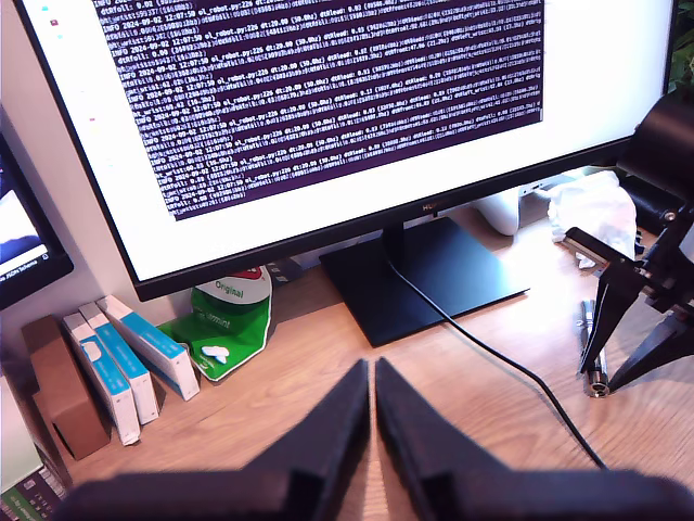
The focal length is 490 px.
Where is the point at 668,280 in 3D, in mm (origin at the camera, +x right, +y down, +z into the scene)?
(230, 8, 367)

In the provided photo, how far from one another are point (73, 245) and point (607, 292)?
48.9 centimetres

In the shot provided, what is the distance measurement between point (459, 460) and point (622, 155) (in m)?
0.38

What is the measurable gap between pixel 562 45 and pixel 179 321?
0.47 meters

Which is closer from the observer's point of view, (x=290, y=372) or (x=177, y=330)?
(x=290, y=372)

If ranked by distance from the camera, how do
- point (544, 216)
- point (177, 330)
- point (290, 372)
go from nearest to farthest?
point (290, 372) → point (177, 330) → point (544, 216)

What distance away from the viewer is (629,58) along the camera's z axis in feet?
1.57

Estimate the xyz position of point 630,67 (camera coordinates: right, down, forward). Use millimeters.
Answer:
(266, -199, 484)

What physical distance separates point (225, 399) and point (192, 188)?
7.76 inches

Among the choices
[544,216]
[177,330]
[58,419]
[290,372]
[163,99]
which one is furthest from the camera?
[544,216]

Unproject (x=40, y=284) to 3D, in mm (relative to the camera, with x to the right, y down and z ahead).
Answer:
(-271, 13, 420)

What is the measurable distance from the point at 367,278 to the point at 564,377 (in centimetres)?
23.9

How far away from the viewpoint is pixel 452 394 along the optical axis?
428mm

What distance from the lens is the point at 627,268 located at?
14.80 inches

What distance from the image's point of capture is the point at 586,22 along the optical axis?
44.5 centimetres

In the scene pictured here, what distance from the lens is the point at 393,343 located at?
490 mm

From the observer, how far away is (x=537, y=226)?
63.7 cm

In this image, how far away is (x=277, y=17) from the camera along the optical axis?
358 millimetres

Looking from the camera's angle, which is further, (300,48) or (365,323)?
(365,323)

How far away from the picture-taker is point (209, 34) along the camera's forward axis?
1.141ft

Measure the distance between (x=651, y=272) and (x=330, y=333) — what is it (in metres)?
0.29

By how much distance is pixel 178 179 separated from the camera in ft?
1.25

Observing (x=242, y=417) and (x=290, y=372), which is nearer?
(x=242, y=417)
